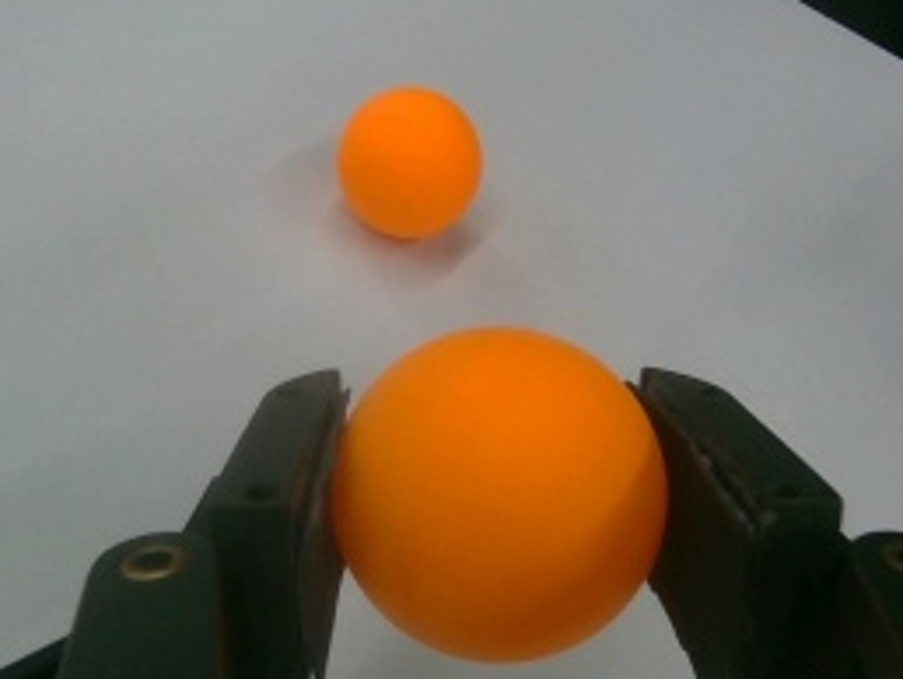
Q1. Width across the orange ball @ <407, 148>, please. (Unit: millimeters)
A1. Roughly 37 millimeters.

